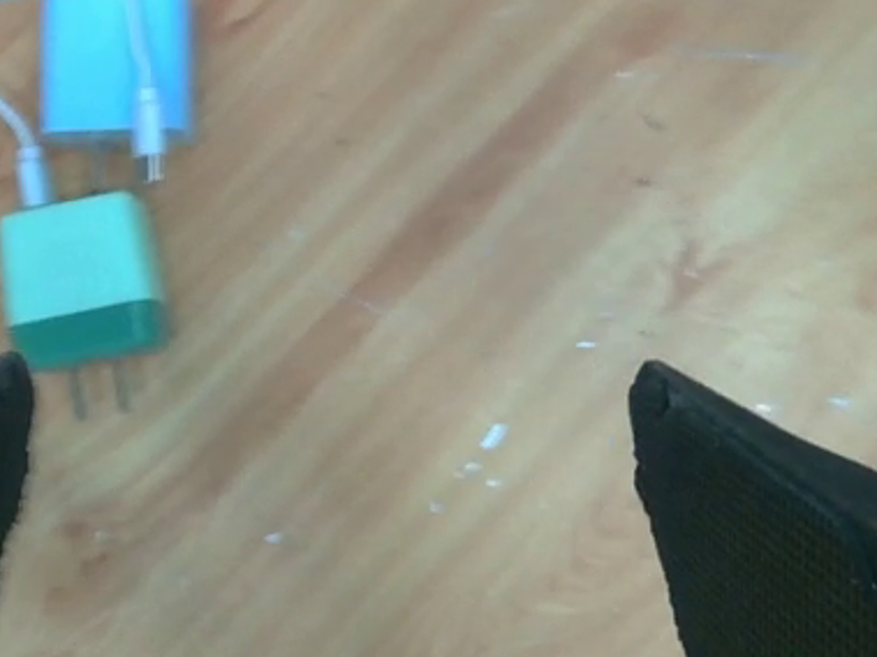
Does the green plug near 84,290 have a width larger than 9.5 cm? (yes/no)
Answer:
No
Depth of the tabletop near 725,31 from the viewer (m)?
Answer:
The camera is 0.304 m from the tabletop near 725,31.
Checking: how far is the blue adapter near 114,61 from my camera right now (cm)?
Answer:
Depth: 28.1 cm.
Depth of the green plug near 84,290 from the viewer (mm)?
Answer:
The camera is 274 mm from the green plug near 84,290.
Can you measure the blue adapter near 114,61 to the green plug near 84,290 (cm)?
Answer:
Just about 6.5 cm.
